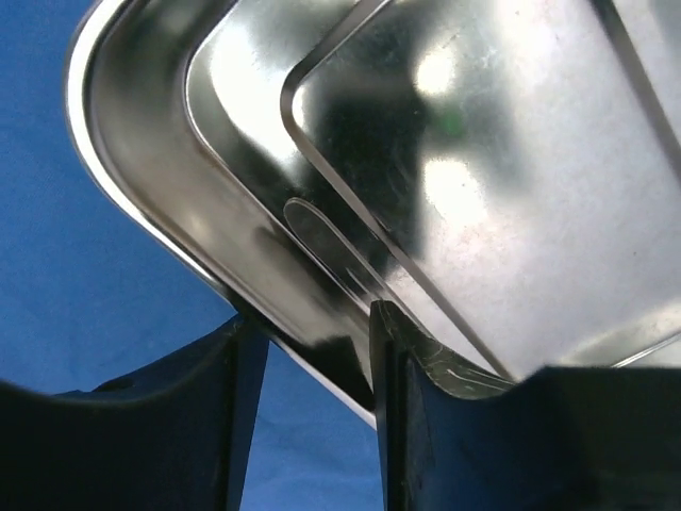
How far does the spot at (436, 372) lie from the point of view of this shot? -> It's roughly 3.2 in from the lens.
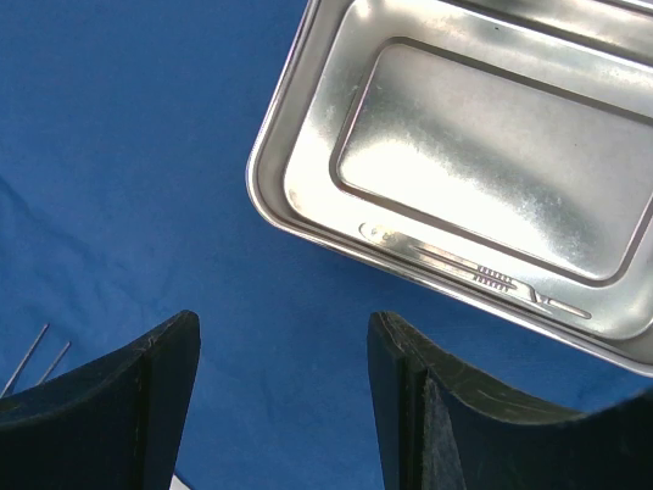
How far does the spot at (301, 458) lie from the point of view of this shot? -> It's roughly 11.2 in from the lens.
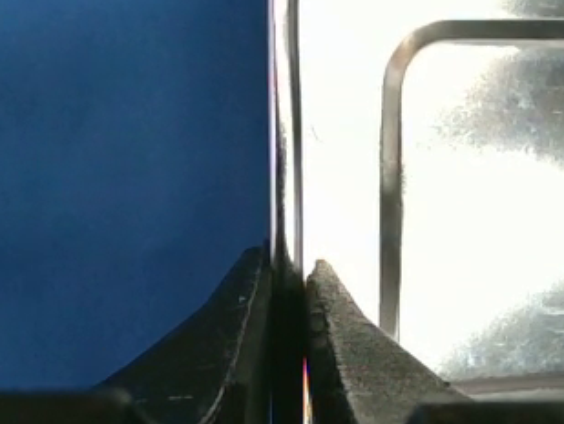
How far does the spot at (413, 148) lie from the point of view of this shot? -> It's roughly 6.8 in from the lens.
